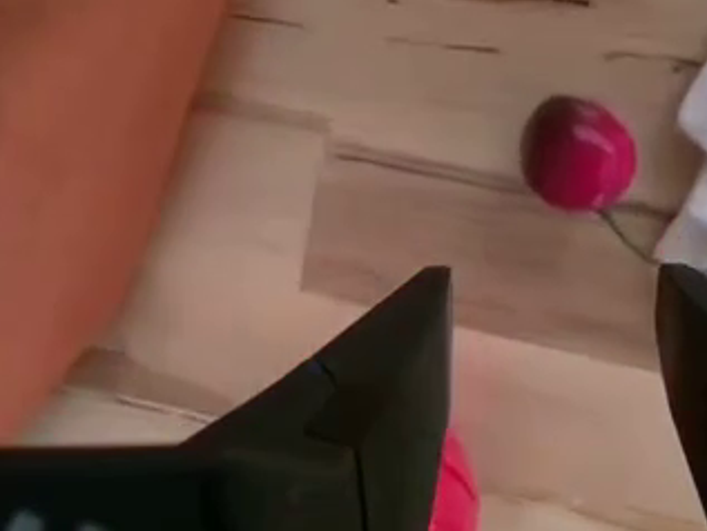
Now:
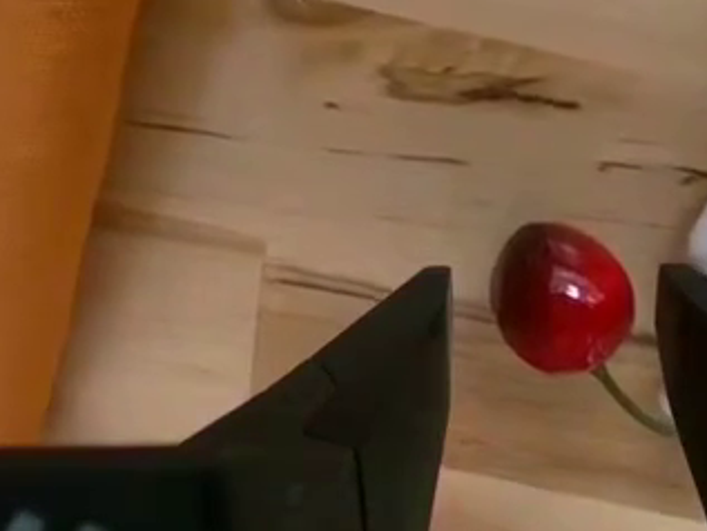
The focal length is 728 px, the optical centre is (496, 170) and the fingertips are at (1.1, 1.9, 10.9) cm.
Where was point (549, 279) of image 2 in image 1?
[568, 140]
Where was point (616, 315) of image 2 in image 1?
[622, 171]
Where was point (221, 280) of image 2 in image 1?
[290, 156]
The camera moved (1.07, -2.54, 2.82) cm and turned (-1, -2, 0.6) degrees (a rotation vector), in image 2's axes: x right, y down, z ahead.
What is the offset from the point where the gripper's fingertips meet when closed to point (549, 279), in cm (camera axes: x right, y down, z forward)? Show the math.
In image 1: (568, 140)
Lens distortion: small
With the camera's turn undone = (568, 140) rotated by (1, 2, -0.6) degrees = (593, 126)
Disparity in y = 126 − 279 = -153 px
Pixels from centre = 126 − 170 = -44 px
Depth = (focal length × move down − pixels from centre × move ahead) ÷ disparity = (728 × (-2.54) − (-44) × 2.82) ÷ (-153) = (-1849.12 − (-124.08)) ÷ (-153) = -1725.04 ÷ (-153) = 11.3 cm
Right of the camera = (x − centre x) × depth ÷ focal length = (549 − 496) × 11.3 ÷ 728 = 0.8 cm
Down from the camera = (y − centre y) × depth ÷ focal length = (279 − 170) × 11.3 ÷ 728 = 1.7 cm
Offset = (right, down, depth) − fingertips = (0.8, 1.7, 11.3) − (1.1, 1.9, 10.9) = (-0.3, -0.2, 0.4) cm
Between the fingers? yes
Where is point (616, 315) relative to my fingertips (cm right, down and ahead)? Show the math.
In image 1: (622, 171)
Lens distortion: small
With the camera's turn undone = (622, 171) rotated by (1, 2, -0.6) degrees = (648, 157)
Disparity in y = 157 − 315 = -158 px
Pixels from centre = 157 − 170 = -13 px
Depth = (focal length × move down − pixels from centre × move ahead) ÷ disparity = (728 × (-2.54) − (-13) × 2.82) ÷ (-158) = (-1849.12 − (-36.66)) ÷ (-158) = -1812.46 ÷ (-158) = 11.5 cm
Right of the camera = (x − centre x) × depth ÷ focal length = (616 − 496) × 11.5 ÷ 728 = 1.9 cm
Down from the camera = (y − centre y) × depth ÷ focal length = (315 − 170) × 11.5 ÷ 728 = 2.3 cm
Offset = (right, down, depth) − fingertips = (1.9, 2.3, 11.5) − (1.1, 1.9, 10.9) = (0.8, 0.4, 0.6) cm
Between the fingers? yes
